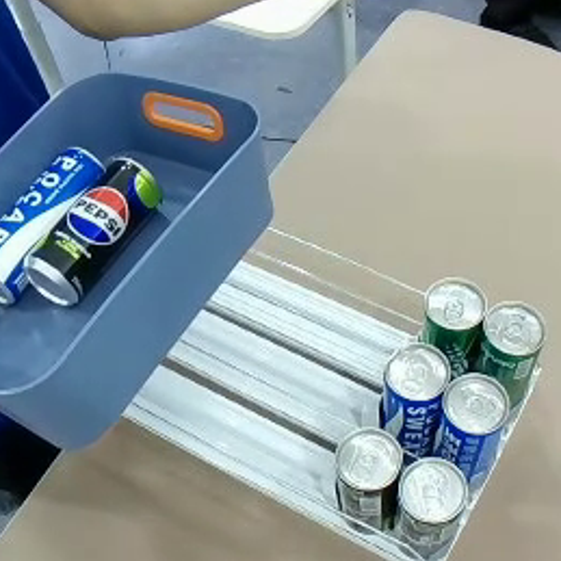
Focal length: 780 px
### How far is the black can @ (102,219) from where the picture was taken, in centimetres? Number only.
55.9

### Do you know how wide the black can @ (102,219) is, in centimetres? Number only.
5.1

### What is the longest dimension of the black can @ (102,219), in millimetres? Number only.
123

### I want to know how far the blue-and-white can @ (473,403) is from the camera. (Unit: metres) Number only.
0.576

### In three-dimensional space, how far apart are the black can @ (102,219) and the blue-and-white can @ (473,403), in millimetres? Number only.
309

